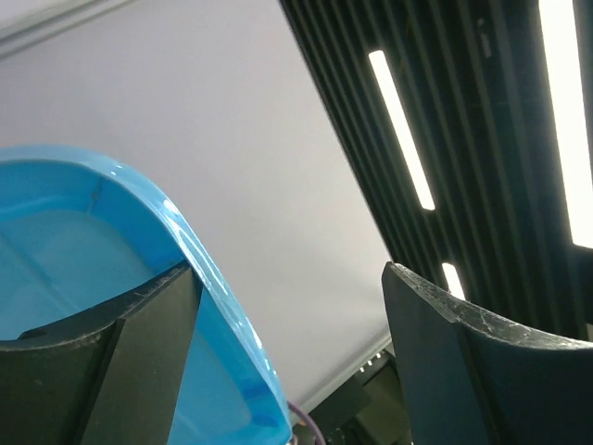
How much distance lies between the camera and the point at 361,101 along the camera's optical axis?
2639 mm

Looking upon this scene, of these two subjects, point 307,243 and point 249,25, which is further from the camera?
point 307,243

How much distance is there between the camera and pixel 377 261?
1045 millimetres

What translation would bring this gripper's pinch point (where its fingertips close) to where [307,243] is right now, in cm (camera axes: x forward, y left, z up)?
(77.7, -2.9, -3.2)

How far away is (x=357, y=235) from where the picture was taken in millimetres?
993

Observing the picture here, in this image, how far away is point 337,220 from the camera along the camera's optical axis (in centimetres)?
95.3

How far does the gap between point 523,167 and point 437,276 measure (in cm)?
145.4

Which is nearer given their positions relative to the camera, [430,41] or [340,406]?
[340,406]

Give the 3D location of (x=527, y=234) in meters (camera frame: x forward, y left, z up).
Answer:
(2.024, -1.299, -0.056)

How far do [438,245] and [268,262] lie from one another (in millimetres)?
2243

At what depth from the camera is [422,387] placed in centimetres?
10.5

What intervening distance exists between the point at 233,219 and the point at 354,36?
6.590 feet

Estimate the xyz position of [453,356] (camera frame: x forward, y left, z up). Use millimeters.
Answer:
(84, -37, -31)

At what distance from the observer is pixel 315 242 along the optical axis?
93.8cm

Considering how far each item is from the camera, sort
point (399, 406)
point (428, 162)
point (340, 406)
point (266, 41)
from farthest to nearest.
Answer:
point (399, 406) → point (428, 162) → point (340, 406) → point (266, 41)

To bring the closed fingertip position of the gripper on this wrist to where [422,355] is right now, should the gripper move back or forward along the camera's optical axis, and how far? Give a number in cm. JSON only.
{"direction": "back", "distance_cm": 4.5}

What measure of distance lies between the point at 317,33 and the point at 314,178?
7.089 feet

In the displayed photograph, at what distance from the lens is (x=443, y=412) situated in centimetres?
9.0

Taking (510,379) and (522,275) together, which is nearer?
(510,379)

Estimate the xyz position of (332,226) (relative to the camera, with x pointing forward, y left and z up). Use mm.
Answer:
(949, -92, -7)

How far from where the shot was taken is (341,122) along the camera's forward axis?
3.019 m

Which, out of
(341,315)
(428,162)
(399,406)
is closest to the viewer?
(341,315)

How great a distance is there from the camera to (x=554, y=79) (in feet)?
4.767

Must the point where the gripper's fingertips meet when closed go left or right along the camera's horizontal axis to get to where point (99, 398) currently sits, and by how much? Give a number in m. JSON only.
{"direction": "left", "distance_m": 0.038}

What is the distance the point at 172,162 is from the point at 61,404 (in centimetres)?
72.6

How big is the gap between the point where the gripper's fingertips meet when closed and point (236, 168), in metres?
0.681

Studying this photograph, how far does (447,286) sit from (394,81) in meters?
1.718
